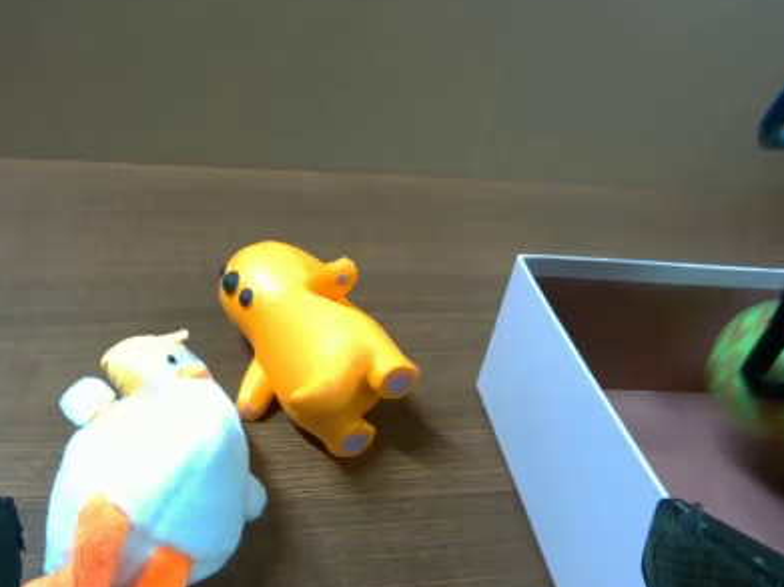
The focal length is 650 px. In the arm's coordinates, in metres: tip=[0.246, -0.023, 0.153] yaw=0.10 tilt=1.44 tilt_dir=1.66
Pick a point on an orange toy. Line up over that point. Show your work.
Orange toy: pixel (327, 365)
Spot straight below the gripper: below the picture
Gap right in the picture ≈ 0.010 m
Gap up in the picture ≈ 0.177 m
Picture right, in the arm's axes = (cos(yaw), sin(yaw)) = (cos(0.10), sin(0.10)) = (0.995, 0.100)
Picture up, in the arm's axes = (-sin(yaw), cos(yaw)) = (-0.100, 0.995)
Move = gap right · picture right + gap up · picture up = 0.010 · (0.995, 0.100) + 0.177 · (-0.100, 0.995) = (-0.008, 0.177) m
Target = tip + move = (0.246, -0.023) + (-0.008, 0.177) = (0.238, 0.154) m
Length of the move = √((-0.008)² + 0.177²) = 0.177 m
Lined up to begin with (within 0.02 m)? 0.177 ≥ 0.02, so no
